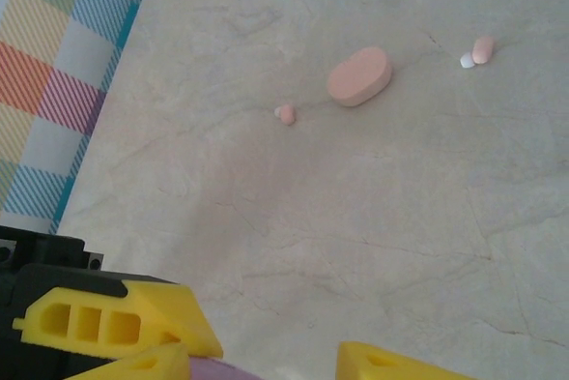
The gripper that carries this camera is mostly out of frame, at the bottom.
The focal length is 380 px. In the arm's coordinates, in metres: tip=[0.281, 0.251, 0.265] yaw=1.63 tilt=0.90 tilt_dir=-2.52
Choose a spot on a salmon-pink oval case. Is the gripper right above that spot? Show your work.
Salmon-pink oval case: at (358, 76)
Going straight down, the gripper lands at: (441, 331)
Gap right in the image ≈ -0.036 m
Gap up in the image ≈ 0.227 m
Image right, in the arm's axes = (cos(yaw), sin(yaw)) = (cos(1.63), sin(1.63)) = (-0.059, 0.998)
Image up, in the arm's axes = (-sin(yaw), cos(yaw)) = (-0.998, -0.059)
Move = gap right × image right + gap up × image up = -0.036 × (-0.059, 0.998) + 0.227 × (-0.998, -0.059) = (-0.224, -0.049) m
Goal = tip + move = (0.281, 0.251) + (-0.224, -0.049) = (0.057, 0.202) m
Distance to move = √((-0.224)² + (-0.049)²) = 0.229 m
Lined up (within 0.02 m)? 0.229 ≥ 0.02, so no
